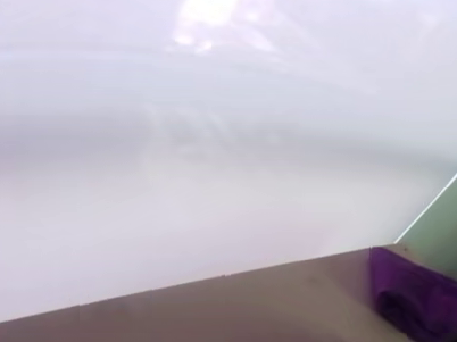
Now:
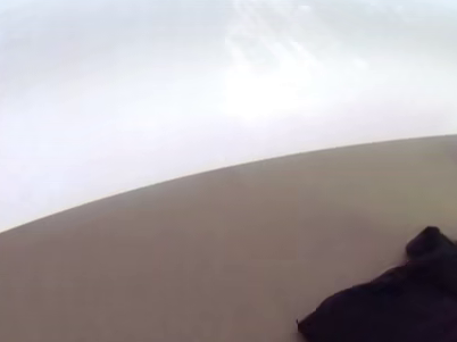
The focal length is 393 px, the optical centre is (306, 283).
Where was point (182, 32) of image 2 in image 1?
[85, 160]
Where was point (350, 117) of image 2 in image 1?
[241, 235]
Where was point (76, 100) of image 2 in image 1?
out of view
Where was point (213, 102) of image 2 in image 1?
[110, 224]
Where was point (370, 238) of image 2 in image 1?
out of view
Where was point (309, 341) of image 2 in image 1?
out of view
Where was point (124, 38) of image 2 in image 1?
[32, 162]
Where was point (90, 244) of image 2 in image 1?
out of view
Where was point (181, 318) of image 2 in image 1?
out of view
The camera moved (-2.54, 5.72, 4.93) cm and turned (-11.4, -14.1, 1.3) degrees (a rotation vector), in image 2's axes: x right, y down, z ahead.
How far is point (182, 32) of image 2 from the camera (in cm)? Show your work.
In image 1: (85, 160)
Lens distortion: too large to triangulate
Depth by eye ≈ 33.9 cm
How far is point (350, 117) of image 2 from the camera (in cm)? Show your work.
In image 1: (241, 235)
Lens distortion: too large to triangulate
Depth by eye ≈ 60.8 cm
